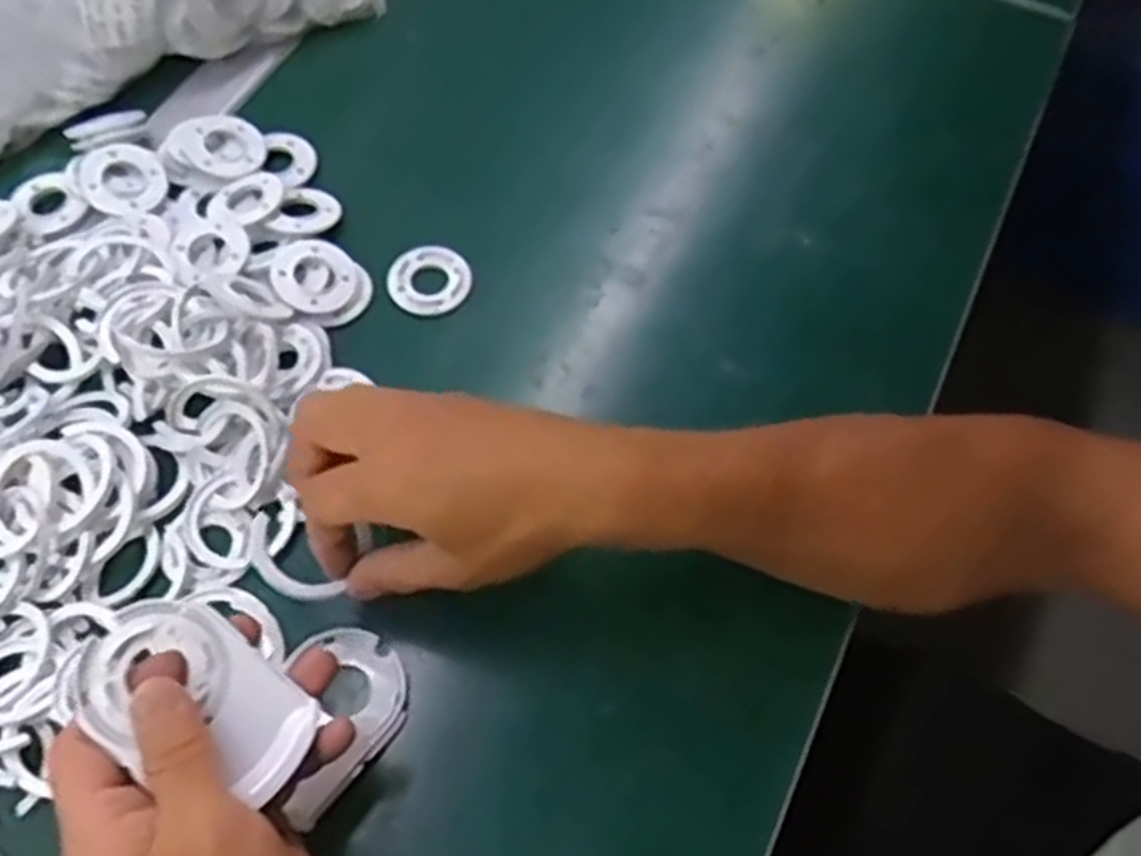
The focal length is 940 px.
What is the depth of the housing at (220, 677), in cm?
34.2
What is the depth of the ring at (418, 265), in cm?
51.7
